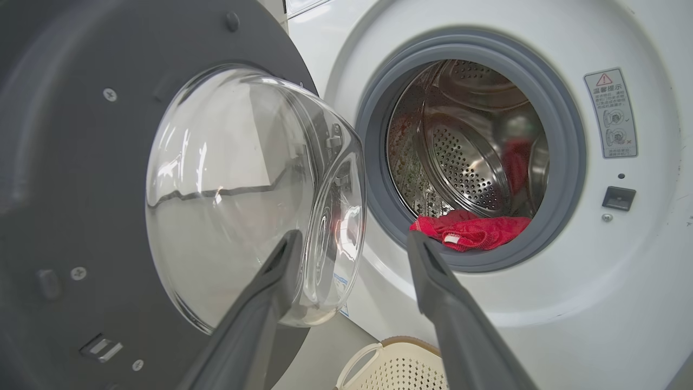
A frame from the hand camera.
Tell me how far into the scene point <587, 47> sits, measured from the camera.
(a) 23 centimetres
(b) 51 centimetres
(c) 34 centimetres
a
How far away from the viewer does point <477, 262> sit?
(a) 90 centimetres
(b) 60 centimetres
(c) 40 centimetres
c
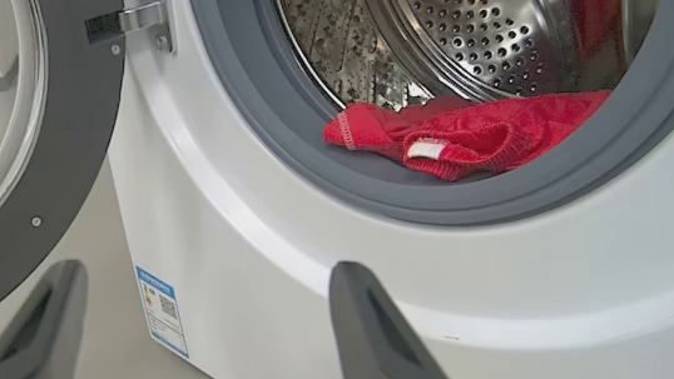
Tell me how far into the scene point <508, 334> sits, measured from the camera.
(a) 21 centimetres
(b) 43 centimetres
b
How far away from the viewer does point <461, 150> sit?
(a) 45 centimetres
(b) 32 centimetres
a
